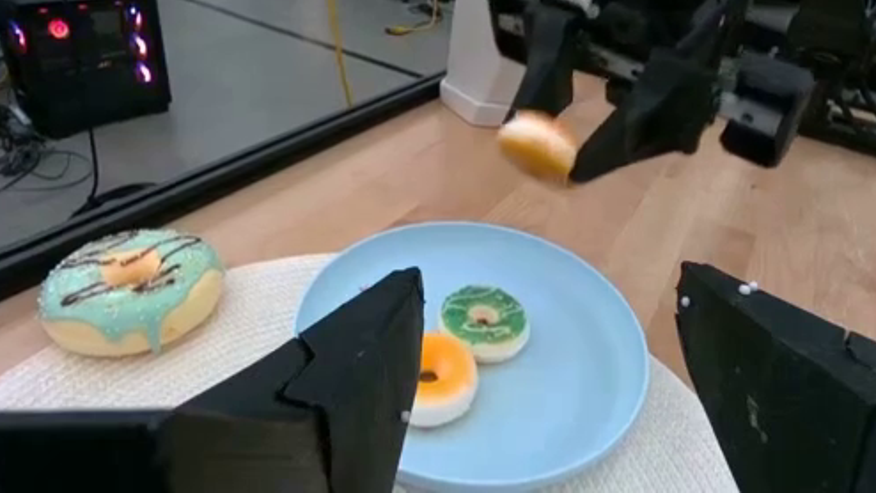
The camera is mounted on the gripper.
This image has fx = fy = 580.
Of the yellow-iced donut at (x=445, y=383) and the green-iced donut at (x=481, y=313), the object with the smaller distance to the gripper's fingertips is the yellow-iced donut.
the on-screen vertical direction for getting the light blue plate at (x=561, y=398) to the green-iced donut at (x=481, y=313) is up
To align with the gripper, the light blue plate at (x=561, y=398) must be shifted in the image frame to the left.
